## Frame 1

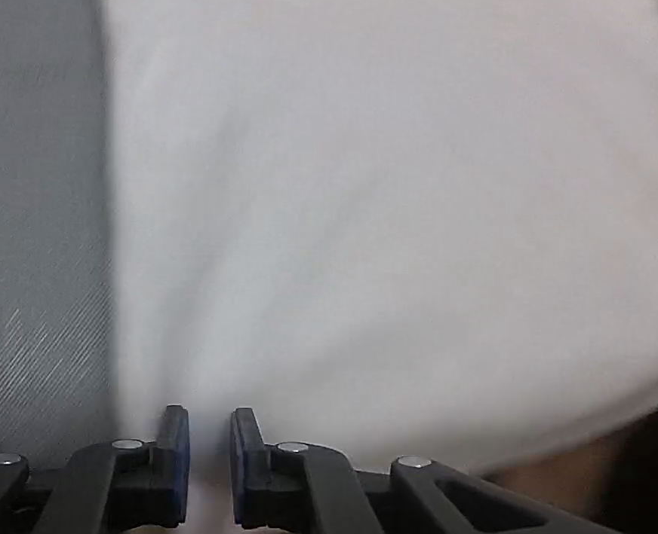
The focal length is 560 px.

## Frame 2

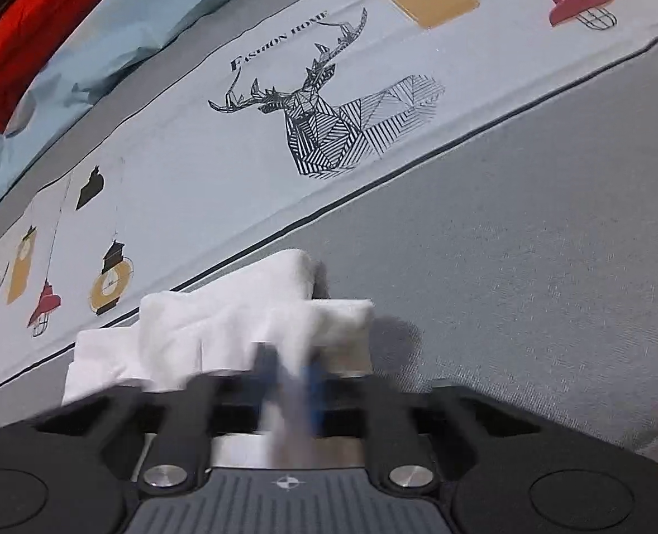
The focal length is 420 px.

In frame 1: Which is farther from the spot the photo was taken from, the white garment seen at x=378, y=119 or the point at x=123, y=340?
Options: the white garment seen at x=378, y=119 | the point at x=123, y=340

the white garment seen at x=378, y=119

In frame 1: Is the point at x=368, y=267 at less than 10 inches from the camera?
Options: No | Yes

Yes

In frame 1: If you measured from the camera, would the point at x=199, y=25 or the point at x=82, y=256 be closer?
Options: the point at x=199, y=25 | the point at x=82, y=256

the point at x=82, y=256

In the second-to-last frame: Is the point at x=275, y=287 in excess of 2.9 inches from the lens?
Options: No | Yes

Yes

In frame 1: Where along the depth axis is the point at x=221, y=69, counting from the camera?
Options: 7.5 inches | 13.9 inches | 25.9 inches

7.5 inches

